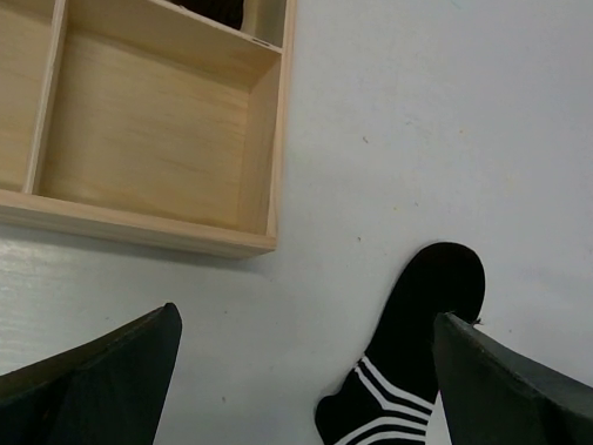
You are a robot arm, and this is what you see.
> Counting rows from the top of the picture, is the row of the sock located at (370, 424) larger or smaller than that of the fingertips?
Larger.
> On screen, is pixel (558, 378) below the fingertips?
Yes.
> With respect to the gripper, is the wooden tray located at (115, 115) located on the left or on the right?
Left.
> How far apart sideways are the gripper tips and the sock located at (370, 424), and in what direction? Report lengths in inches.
Right 1.5 inches.
